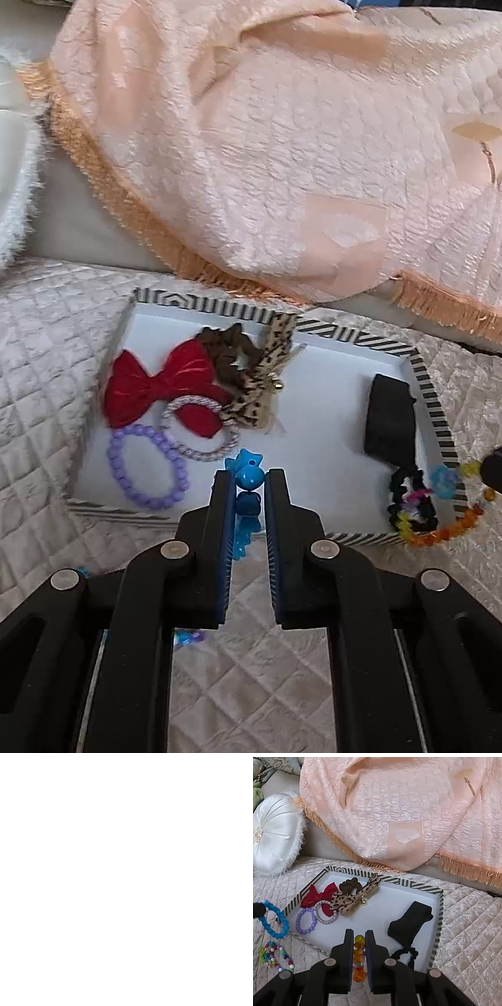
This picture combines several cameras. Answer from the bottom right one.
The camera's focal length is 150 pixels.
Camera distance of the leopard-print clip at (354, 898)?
~32.9 centimetres
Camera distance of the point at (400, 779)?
~35.4 centimetres
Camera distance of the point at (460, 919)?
~28.9 centimetres
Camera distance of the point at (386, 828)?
~38.6 centimetres
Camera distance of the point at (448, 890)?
~36.3 centimetres
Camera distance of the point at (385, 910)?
~32.0 centimetres
